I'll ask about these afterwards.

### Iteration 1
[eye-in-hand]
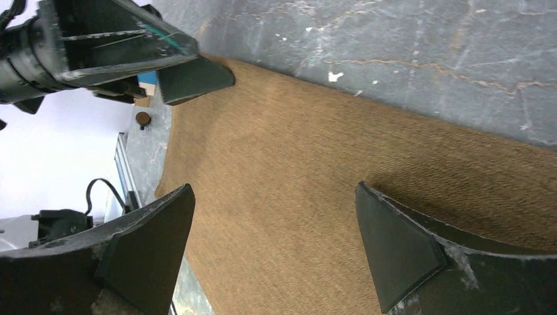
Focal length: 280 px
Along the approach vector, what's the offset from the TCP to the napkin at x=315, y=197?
1.7 cm
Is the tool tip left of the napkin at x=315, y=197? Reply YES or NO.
YES

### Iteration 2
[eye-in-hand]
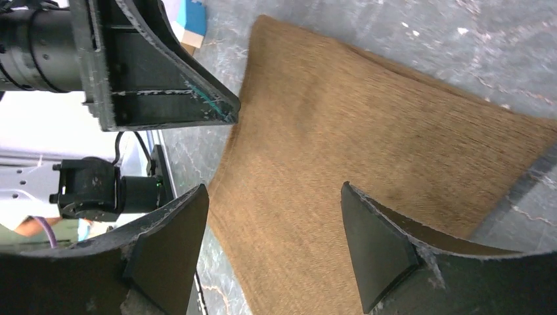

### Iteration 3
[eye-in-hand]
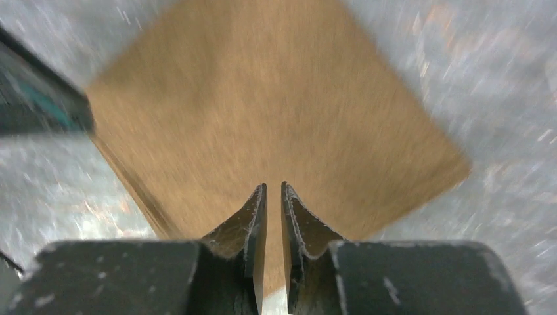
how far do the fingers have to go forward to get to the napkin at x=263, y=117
9.2 cm

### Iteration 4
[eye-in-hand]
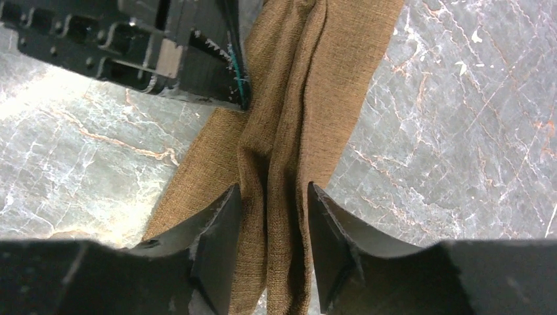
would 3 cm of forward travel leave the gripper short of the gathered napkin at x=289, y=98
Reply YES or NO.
YES

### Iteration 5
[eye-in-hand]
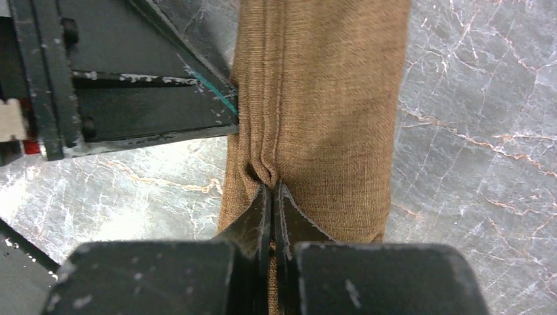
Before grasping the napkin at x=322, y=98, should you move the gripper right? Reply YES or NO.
YES
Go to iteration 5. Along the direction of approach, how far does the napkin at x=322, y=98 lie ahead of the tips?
3.3 cm

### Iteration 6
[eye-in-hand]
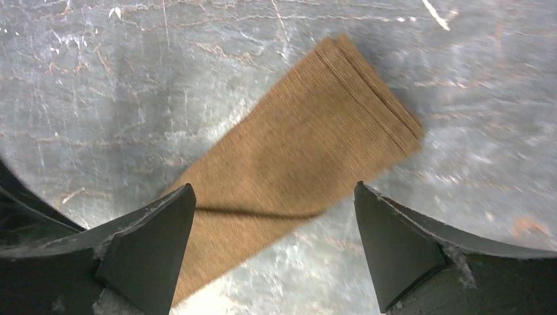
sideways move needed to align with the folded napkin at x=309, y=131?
right 2.4 cm
